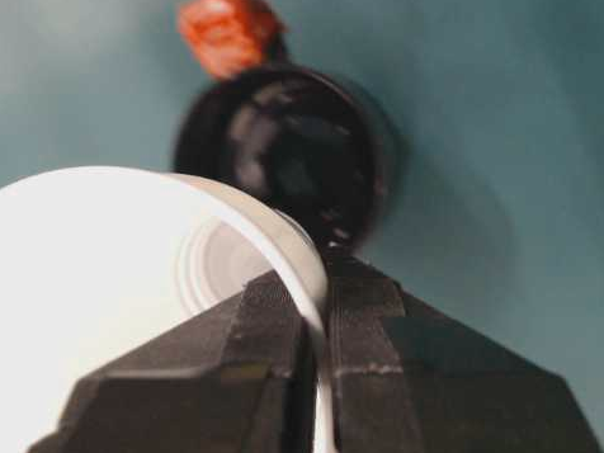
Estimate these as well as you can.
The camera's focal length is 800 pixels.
Query: which one closer to camera, the white paper cup located at (x=76, y=300) or the surface at (x=338, y=215)?
(A) the surface at (x=338, y=215)
(B) the white paper cup located at (x=76, y=300)
Result: B
Query: depth of the black red handle cup holder located at (x=286, y=146)
(A) 7.9 cm
(B) 15.9 cm
(C) 64.7 cm
(D) 32.1 cm
Result: D
Query: How far back from the lens is the surface at (x=161, y=418)?
(A) 6.3 cm
(B) 24.9 cm
(C) 12.5 cm
Result: A
Query: What's the as-the-crow-flies distance from the black red handle cup holder located at (x=286, y=146) to the white paper cup located at (x=76, y=300)?
(A) 12.3 cm
(B) 8.2 cm
(C) 27.6 cm
(D) 18.4 cm
Result: D
Query: Could you estimate how far the surface at (x=358, y=218) is from the camera?
(A) 21.2 cm
(B) 32.0 cm
Result: B
Query: Which sits in front relative to the camera, the surface at (x=94, y=407) or the surface at (x=539, y=336)?
(A) the surface at (x=539, y=336)
(B) the surface at (x=94, y=407)
Result: B
Query: what is distance of the surface at (x=155, y=385) to the camera
(A) 23.6 cm
(B) 12.6 cm
(C) 44.4 cm
(D) 6.7 cm
Result: D
Query: Give the depth of the surface at (x=229, y=71) relative to the camera.
(A) 78.7 cm
(B) 26.6 cm
(C) 45.7 cm
(D) 15.5 cm
Result: B
